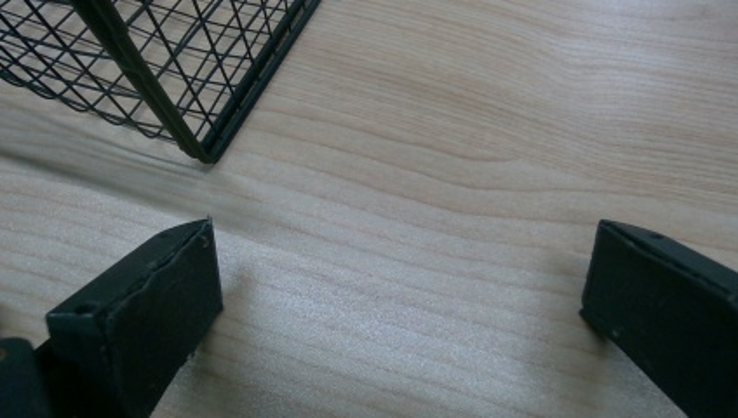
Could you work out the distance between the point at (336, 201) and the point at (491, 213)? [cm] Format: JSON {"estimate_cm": 4.5}
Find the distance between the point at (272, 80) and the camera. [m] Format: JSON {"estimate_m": 0.131}
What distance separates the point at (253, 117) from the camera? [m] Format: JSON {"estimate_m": 0.124}
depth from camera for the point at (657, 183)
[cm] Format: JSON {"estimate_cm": 11.3}
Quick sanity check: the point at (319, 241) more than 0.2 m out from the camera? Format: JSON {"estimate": false}
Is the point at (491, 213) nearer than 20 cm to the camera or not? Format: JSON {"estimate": true}
